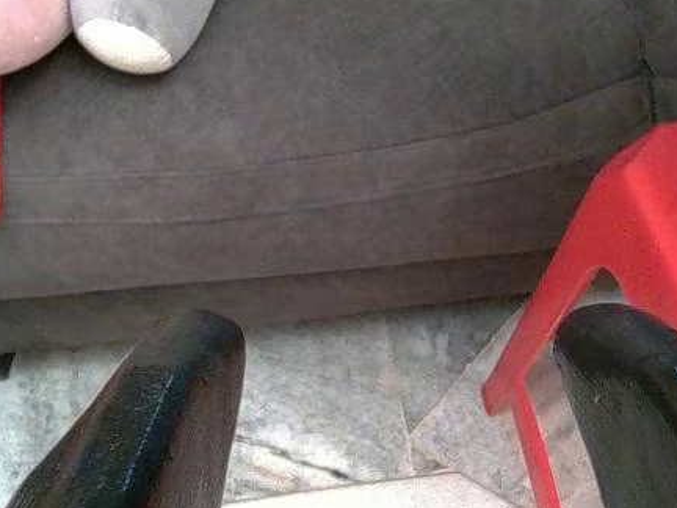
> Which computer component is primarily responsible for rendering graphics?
The graphics processing unit (GPU)
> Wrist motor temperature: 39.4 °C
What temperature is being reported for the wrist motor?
39.4 °C
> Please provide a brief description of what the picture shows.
The picture shows two dark gripper fingers in front of a grey-brown upholstered piece of furniture, with a red item of furniture on the right and rounded pink and grey objects at the upper left.
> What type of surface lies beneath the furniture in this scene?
The furniture stands on a pale, marbled stone floor.
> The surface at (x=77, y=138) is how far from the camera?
roughly 501 millimeters
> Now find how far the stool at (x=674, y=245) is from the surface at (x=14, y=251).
roughly 511 millimeters
